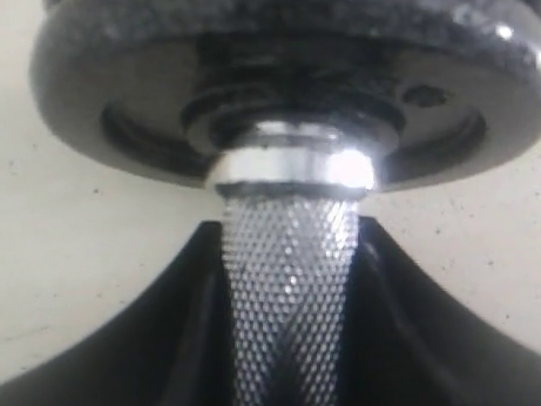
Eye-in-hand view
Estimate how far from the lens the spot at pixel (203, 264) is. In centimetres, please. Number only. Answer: 9.7
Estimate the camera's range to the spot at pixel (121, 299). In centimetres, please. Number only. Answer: 15.3
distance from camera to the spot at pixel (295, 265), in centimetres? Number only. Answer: 9.2
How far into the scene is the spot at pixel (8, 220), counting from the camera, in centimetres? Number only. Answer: 15.3
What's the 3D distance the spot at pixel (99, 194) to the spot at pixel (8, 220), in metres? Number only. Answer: 0.023
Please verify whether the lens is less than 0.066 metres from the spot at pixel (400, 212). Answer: No.
